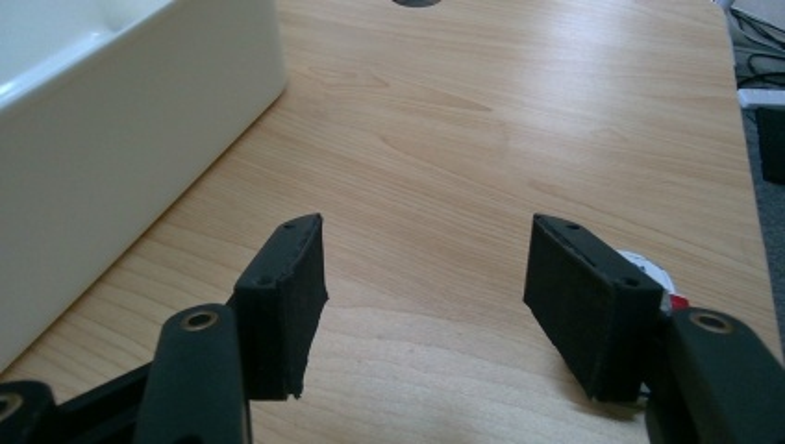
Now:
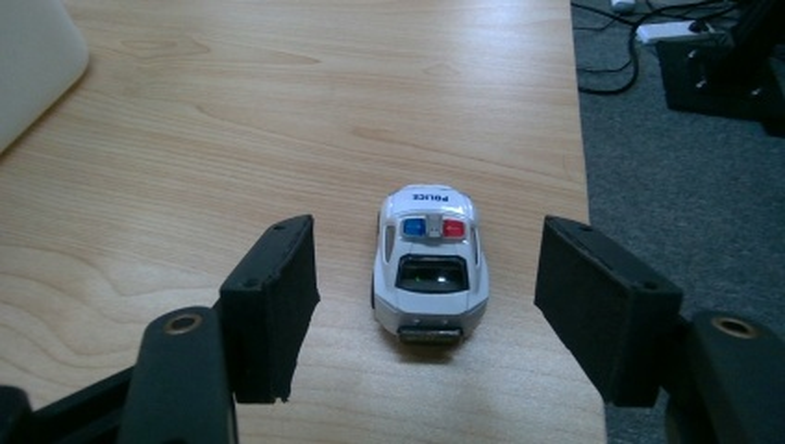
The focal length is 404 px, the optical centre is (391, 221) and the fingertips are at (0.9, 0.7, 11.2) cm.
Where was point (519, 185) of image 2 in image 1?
[697, 262]
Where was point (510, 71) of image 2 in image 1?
[678, 144]
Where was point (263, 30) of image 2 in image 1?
[436, 72]
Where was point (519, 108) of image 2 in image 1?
[691, 184]
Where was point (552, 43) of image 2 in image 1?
[719, 121]
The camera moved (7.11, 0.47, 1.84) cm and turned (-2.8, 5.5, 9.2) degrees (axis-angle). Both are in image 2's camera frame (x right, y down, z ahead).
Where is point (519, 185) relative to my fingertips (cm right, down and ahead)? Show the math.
Match in image 1: (697, 262)
Lens distortion: small
With the camera's turn undone = (697, 262) rotated by (2.8, -5.5, -9.2) degrees = (641, 197)
Disparity in x = 641 - 519 = 122 px
Pixels from centre = 641 - 391 = 250 px
Depth = (focal length × move right - pixels from centre × move ahead) / disparity = (404 × 7.11 - 250 × 1.84) / 122 = (2872.44 - 460) / 122 = 2412.44 / 122 = 19.8 cm
Right of the camera = (x - centre x) × depth / focal length = (519 - 391) × 19.8 / 404 = 6.3 cm
Down from the camera = (y - centre y) × depth / focal length = (185 - 221) × 19.8 / 404 = -1.8 cm
Offset = (right, down, depth) - fingertips = (6.3, -1.8, 19.8) - (0.9, 0.7, 11.2) = (5.4, -2.5, 8.6) cm
Between the fingers? no
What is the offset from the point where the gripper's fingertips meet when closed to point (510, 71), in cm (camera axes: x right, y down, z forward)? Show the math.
Match in image 1: (678, 144)
Lens distortion: small
With the camera's turn undone = (678, 144) rotated by (2.8, -5.5, -9.2) degrees = (610, 89)
Disparity in x = 610 - 510 = 100 px
Pixels from centre = 610 - 391 = 219 px
Depth = (focal length × move right - pixels from centre × move ahead) / disparity = (404 × 7.11 - 219 × 1.84) / 100 = (2872.44 - 402.96) / 100 = 2469.48 / 100 = 24.7 cm
Right of the camera = (x - centre x) × depth / focal length = (510 - 391) × 24.7 / 404 = 7.3 cm
Down from the camera = (y - centre y) × depth / focal length = (71 - 221) × 24.7 / 404 = -9.2 cm
Offset = (right, down, depth) - fingertips = (7.3, -9.2, 24.7) - (0.9, 0.7, 11.2) = (6.4, -9.9, 13.5) cm
Between the fingers? no
